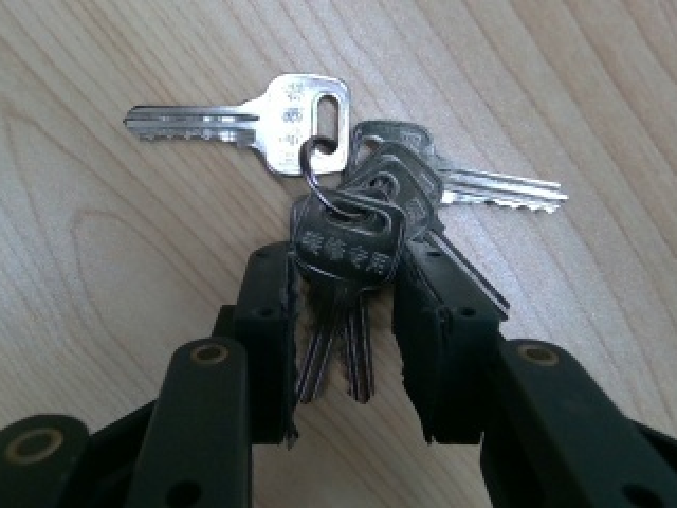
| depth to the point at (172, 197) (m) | 0.106 |
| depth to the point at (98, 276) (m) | 0.106 |
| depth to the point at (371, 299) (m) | 0.113 |
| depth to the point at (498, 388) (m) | 0.068 |
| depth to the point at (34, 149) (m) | 0.102 |
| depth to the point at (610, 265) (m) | 0.117 |
